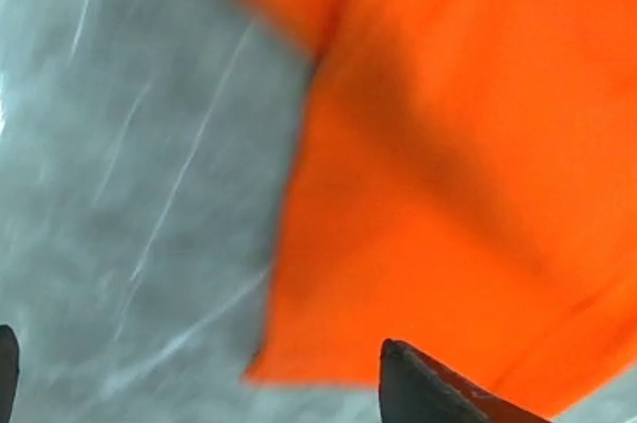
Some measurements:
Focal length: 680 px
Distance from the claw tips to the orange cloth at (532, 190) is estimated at 15.8cm.
